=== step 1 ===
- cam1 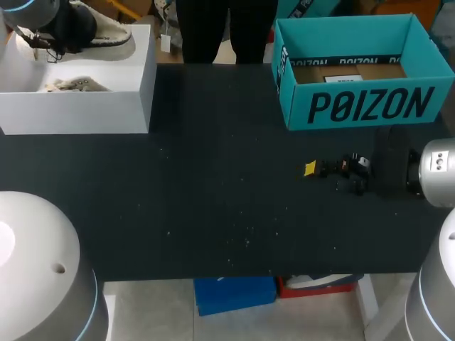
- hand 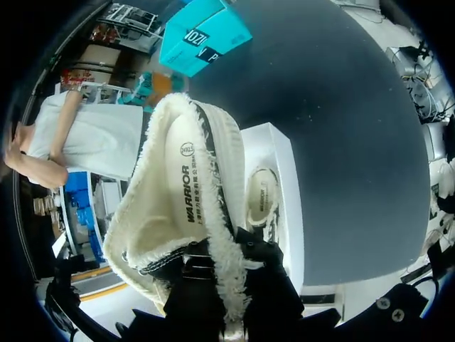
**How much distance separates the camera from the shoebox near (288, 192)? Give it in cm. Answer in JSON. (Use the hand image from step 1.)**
{"estimate_cm": 21.5}

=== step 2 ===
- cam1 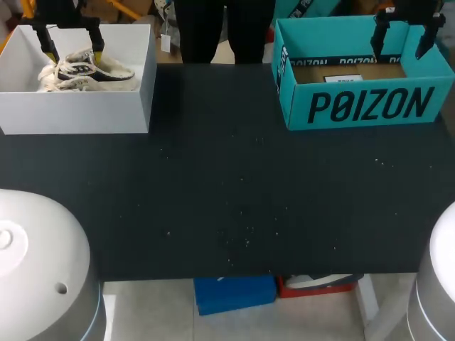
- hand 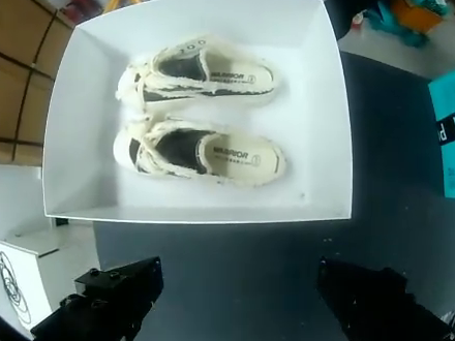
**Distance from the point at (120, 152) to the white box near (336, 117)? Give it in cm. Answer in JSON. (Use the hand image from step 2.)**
{"estimate_cm": 29.8}

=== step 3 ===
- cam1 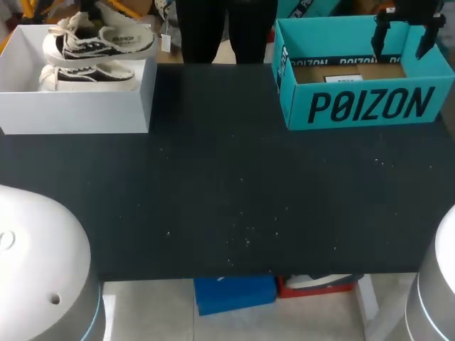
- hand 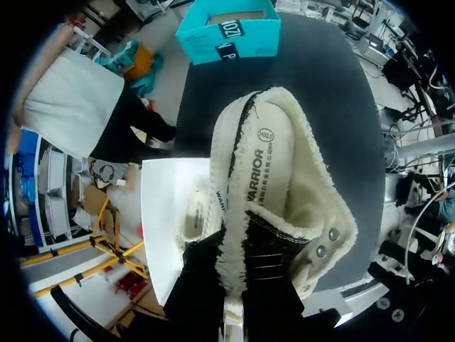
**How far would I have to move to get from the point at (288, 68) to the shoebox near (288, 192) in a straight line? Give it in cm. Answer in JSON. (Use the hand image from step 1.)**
{"estimate_cm": 31.8}

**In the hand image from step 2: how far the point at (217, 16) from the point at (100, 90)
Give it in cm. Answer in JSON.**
{"estimate_cm": 24.5}

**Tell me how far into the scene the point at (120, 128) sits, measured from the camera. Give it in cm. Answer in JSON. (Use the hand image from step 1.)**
{"estimate_cm": 50.2}

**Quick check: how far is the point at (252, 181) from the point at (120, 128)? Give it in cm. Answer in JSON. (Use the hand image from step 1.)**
{"estimate_cm": 61.8}

